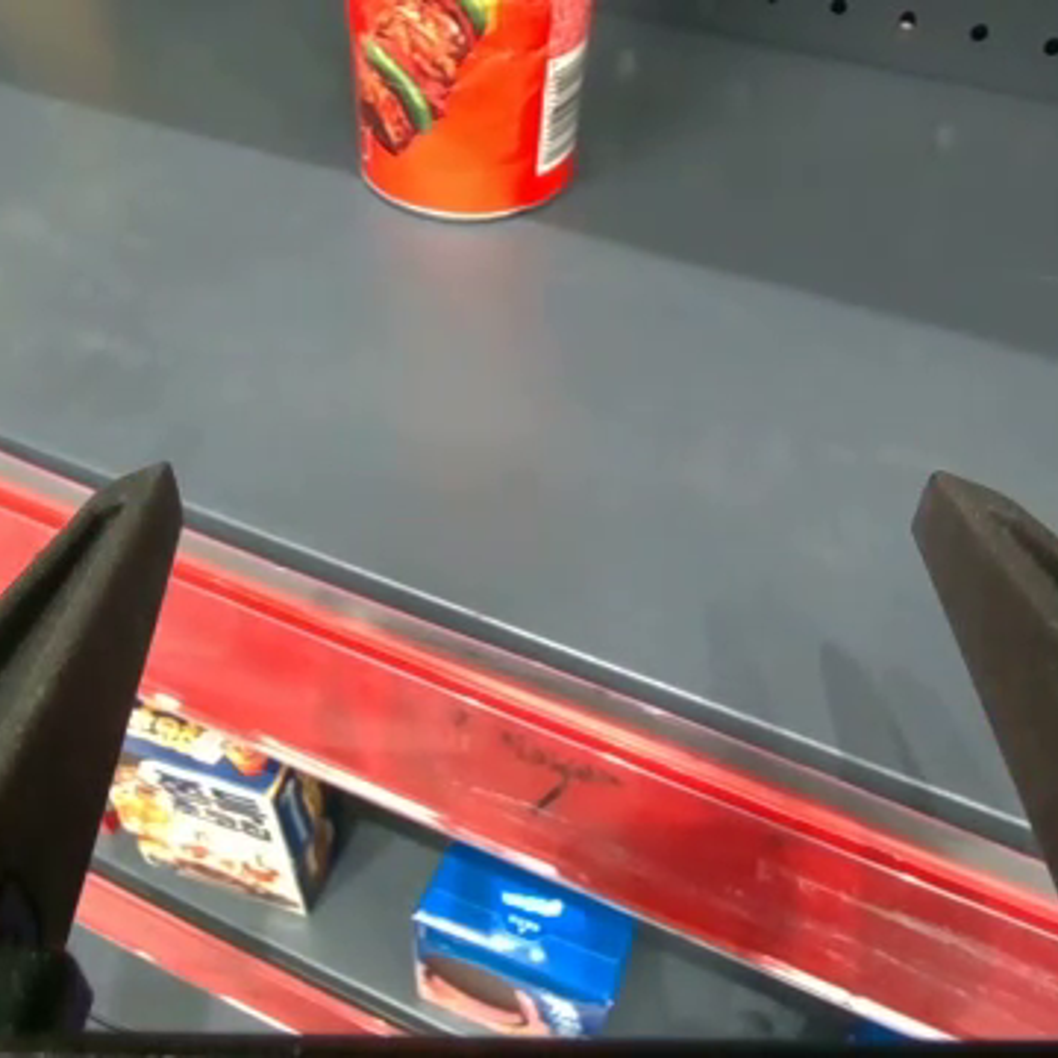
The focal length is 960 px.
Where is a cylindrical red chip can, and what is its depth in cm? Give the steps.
Location: (468, 63)
Endpoints: (360, 110), (577, 110)
Span in the image = 577 - 360 = 217 px
Physical span ~ 7.3 cm
Depth = focal length * physical span / span in the image = 960 * 7.3 / 217 = 32.3 cm
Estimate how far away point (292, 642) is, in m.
0.226
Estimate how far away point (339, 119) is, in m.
0.373
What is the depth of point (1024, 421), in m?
0.269
